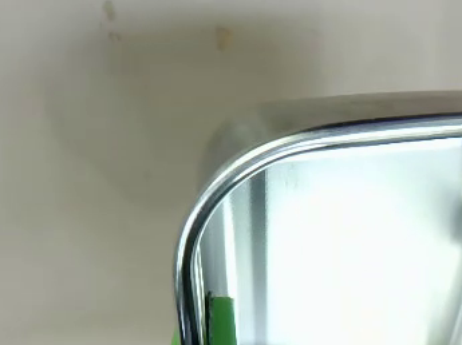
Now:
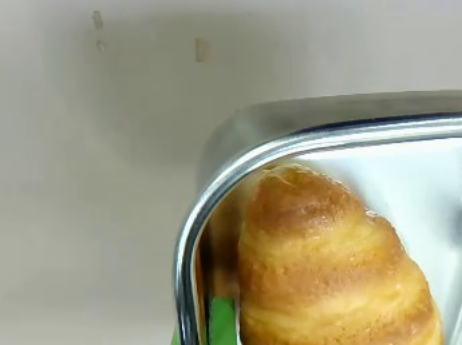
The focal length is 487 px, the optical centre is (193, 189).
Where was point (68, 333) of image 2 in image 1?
out of view
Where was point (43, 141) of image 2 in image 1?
[55, 143]
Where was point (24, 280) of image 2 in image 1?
[42, 291]
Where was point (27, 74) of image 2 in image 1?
[35, 72]
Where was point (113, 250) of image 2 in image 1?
[135, 256]
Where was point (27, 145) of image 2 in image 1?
[38, 148]
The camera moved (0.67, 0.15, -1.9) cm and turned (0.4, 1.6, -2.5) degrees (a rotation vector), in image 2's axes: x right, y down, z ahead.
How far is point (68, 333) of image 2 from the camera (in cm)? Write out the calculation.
Same point in image 1: out of view, so can't triangulate
Depth by eye ≈ 32.4 cm
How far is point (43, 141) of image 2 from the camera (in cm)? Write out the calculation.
Same point in image 1: (55, 143)
Lens distortion: too large to triangulate
Depth by eye ≈ 27.1 cm
